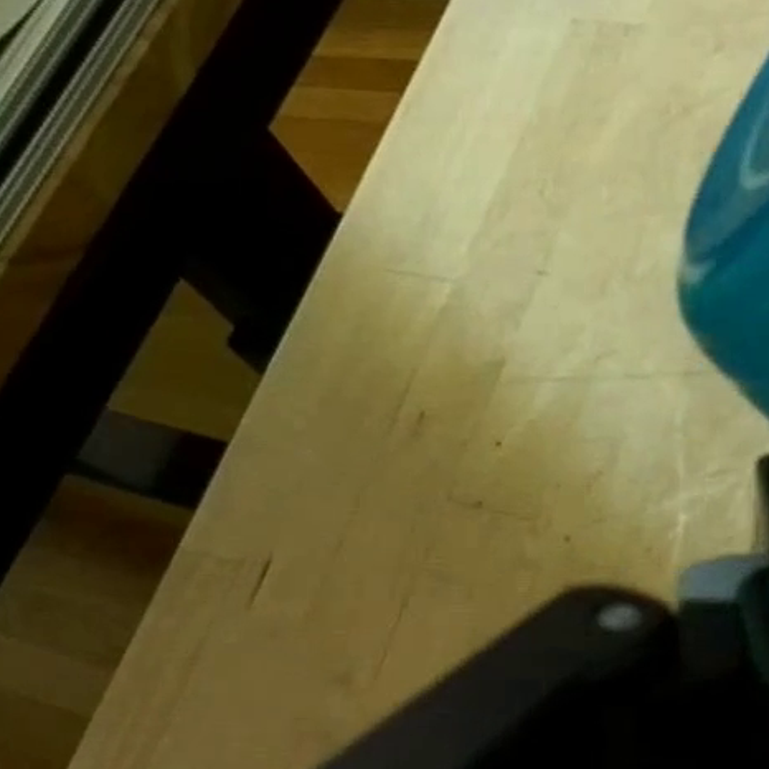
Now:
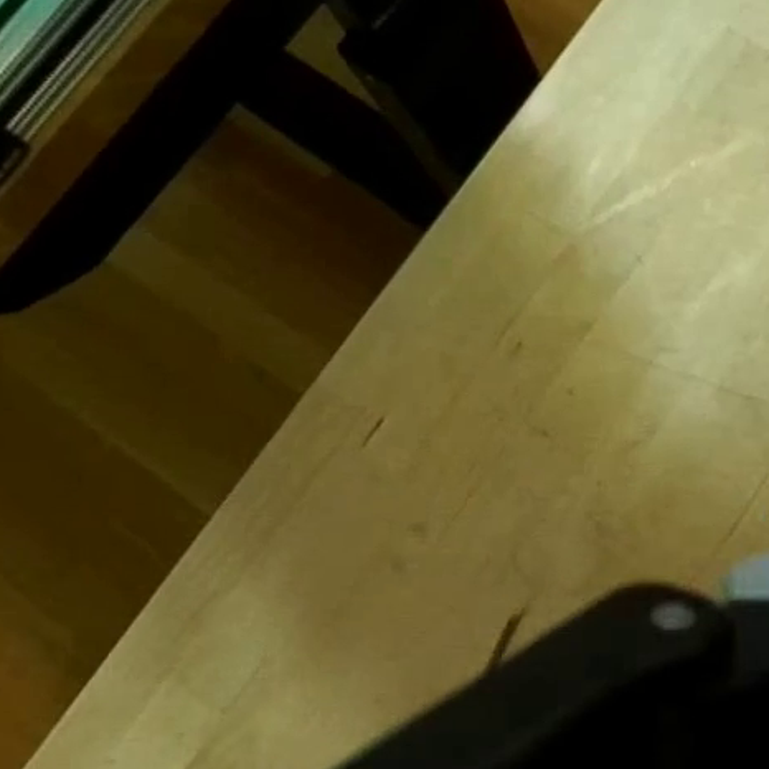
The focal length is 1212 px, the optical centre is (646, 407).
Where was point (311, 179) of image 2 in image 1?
hidden
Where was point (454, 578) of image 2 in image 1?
hidden
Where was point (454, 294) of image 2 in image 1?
[328, 388]
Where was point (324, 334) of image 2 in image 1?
hidden
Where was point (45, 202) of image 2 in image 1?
out of view
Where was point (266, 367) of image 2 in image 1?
out of view
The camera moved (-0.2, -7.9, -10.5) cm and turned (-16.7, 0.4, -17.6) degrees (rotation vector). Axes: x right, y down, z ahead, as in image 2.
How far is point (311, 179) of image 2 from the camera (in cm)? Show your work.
Match in image 1: hidden, so can't triangulate
Depth: about 144.4 cm
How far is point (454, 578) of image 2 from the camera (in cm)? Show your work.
Match in image 1: hidden, so can't triangulate
Depth: about 37.1 cm
